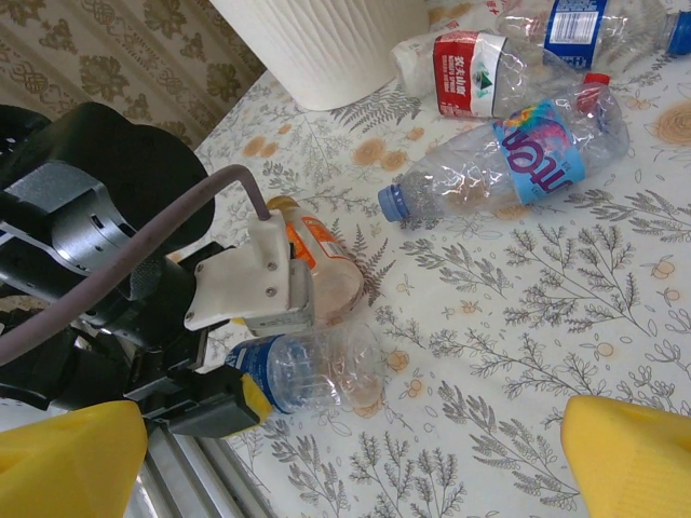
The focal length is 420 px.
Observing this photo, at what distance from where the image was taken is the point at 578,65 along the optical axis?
37.2 cm

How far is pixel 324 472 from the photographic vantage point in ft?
1.051

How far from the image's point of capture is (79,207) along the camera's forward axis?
170mm

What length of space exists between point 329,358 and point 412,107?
31.6cm

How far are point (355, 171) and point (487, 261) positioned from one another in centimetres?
20.1

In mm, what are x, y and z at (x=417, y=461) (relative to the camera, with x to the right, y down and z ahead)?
(48, 141, 292)

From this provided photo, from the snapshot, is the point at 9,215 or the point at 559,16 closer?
the point at 9,215

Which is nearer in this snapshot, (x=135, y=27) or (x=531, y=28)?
(x=531, y=28)

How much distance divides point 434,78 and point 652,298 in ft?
0.890

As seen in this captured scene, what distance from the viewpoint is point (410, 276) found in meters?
0.372

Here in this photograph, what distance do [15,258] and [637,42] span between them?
0.473m

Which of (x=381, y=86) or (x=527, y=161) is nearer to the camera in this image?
(x=527, y=161)

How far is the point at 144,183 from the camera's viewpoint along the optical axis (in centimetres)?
17.8

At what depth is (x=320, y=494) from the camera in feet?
1.027

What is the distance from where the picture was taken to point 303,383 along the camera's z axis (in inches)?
12.37

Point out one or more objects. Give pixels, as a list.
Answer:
- orange-labelled bottle (315, 264)

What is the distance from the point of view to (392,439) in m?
0.308

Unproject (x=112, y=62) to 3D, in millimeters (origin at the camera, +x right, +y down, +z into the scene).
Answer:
(-364, -303, 643)
